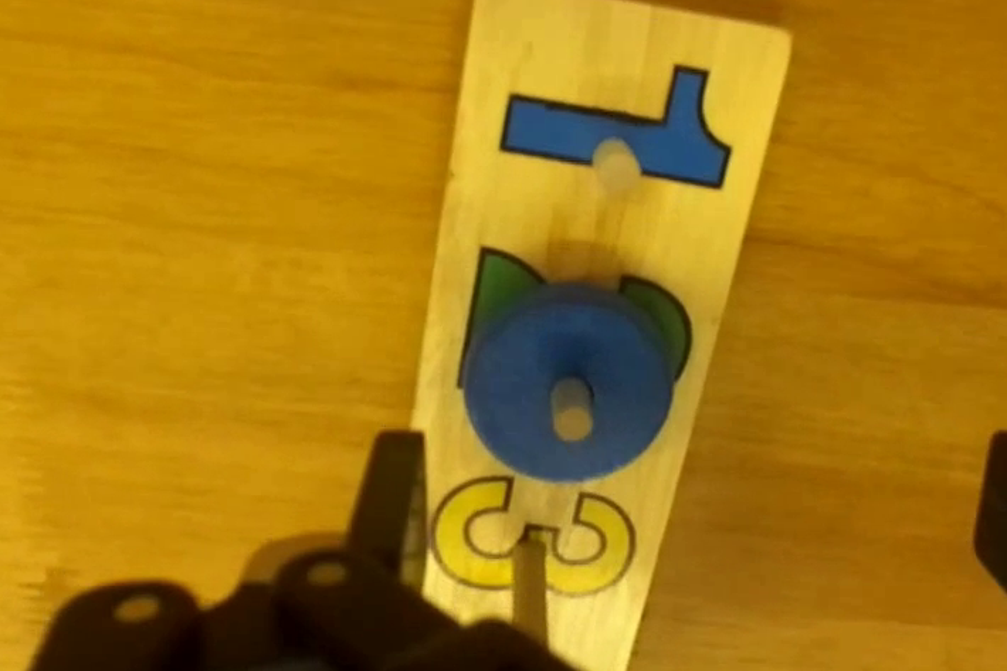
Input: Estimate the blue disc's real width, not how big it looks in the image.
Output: The blue disc is approximately 3.8 cm in width.
